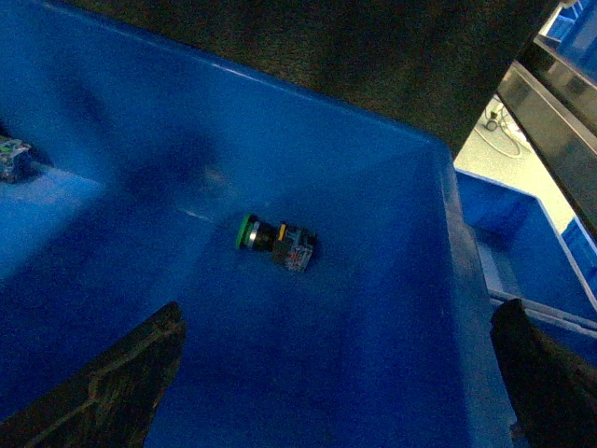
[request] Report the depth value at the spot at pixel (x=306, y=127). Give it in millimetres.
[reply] 315
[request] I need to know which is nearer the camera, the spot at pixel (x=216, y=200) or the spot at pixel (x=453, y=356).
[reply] spot at pixel (x=453, y=356)
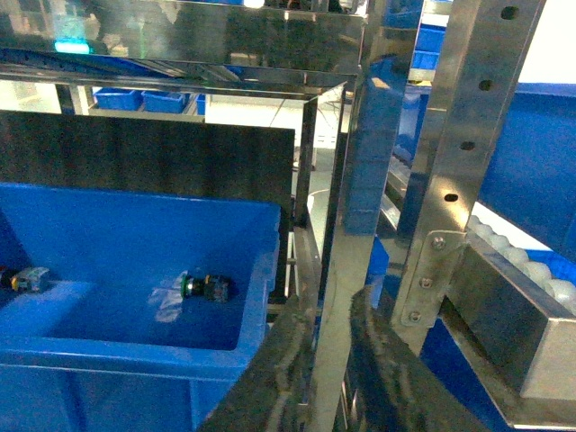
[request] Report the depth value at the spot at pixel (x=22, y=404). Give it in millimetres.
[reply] 269
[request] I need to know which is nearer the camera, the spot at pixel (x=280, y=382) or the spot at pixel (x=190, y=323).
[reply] spot at pixel (x=280, y=382)
